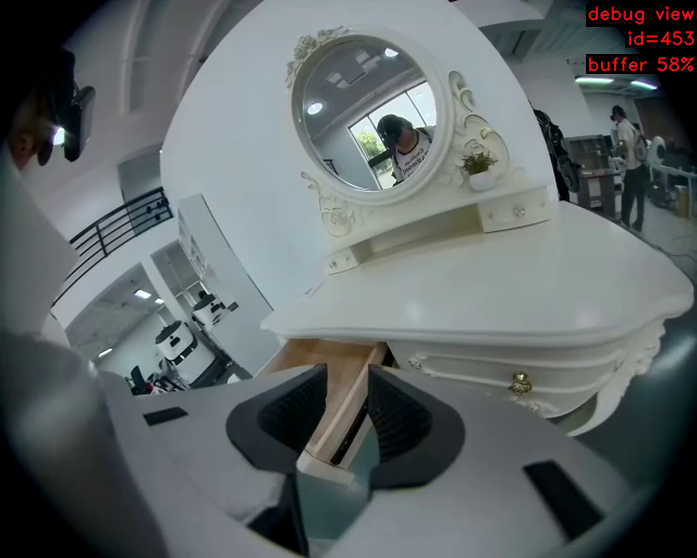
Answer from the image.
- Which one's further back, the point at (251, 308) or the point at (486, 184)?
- The point at (251, 308).
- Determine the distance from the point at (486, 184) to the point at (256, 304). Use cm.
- Around 175.1 cm.
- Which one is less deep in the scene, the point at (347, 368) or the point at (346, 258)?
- The point at (347, 368).
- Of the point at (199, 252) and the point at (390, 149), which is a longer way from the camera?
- The point at (199, 252).
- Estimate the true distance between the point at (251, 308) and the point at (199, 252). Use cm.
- Around 72.7 cm.
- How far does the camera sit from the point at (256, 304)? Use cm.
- Around 146.8 cm.
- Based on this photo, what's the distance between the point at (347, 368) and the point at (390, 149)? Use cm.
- Around 63.7 cm.
